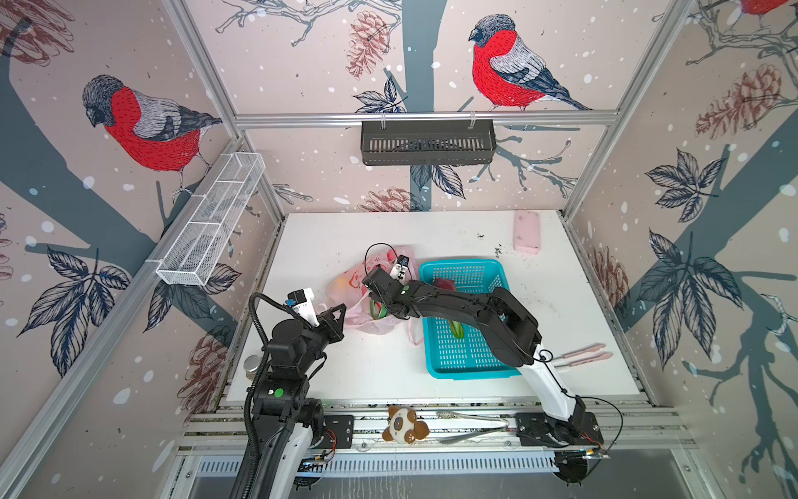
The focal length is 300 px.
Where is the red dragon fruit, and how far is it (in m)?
(439, 283), 0.932 m
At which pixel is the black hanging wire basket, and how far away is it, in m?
(409, 142), 1.099 m
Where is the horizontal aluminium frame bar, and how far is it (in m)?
(240, 119), 0.963 m
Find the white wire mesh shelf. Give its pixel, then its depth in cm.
(198, 243), 74.5 cm
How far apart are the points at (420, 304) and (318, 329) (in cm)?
23.5
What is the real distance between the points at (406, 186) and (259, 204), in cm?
58.7
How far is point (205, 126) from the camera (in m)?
0.87
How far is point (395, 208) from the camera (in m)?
1.28
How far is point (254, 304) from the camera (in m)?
0.56
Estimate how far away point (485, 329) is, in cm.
54.1
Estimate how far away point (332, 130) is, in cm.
102.4
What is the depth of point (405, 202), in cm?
126.3
